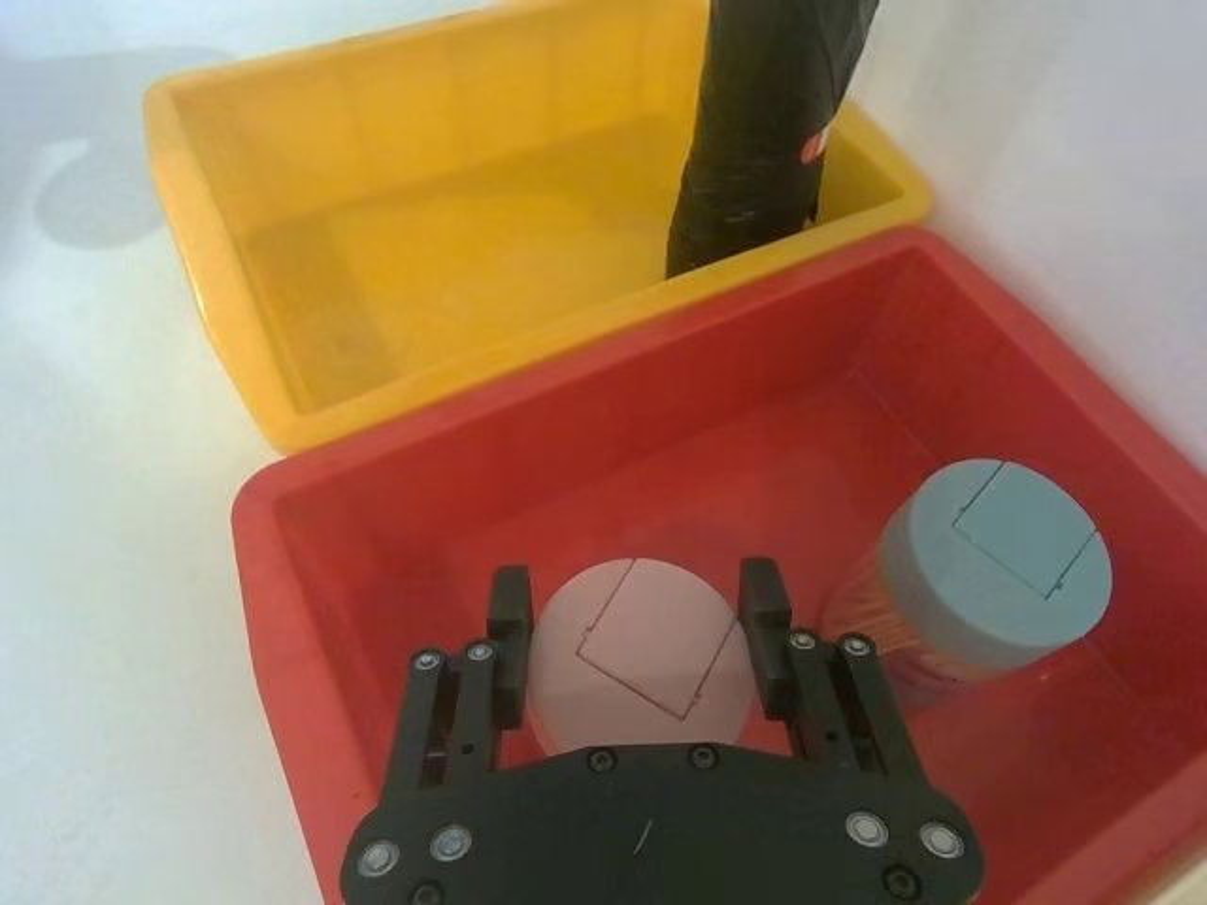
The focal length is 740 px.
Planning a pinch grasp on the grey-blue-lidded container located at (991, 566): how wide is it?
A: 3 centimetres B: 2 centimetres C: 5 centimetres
C
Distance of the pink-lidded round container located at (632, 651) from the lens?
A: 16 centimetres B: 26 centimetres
A
